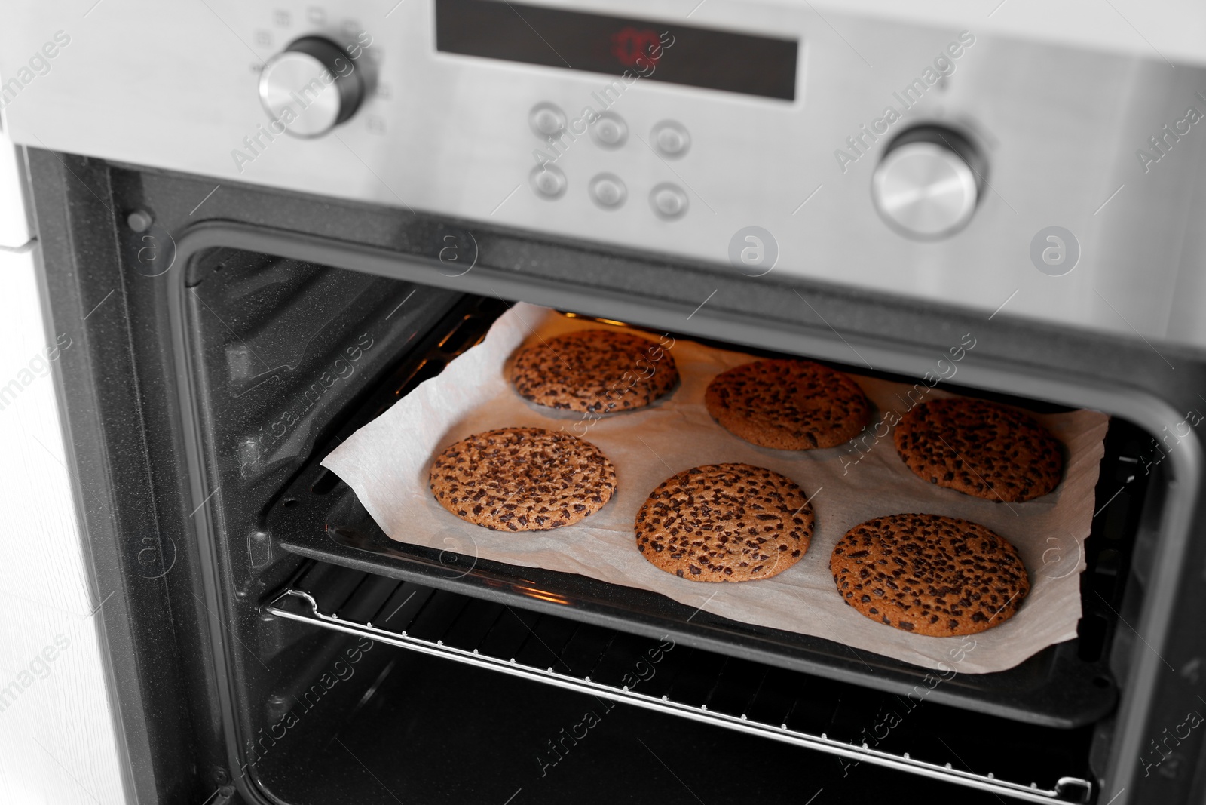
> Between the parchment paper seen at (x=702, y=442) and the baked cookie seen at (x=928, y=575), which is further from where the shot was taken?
the parchment paper
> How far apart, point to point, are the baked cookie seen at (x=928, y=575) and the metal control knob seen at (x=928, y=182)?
315 mm
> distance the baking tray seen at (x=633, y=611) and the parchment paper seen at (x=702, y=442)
201 mm
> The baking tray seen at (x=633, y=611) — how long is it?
438 mm
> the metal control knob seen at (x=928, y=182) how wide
43 mm
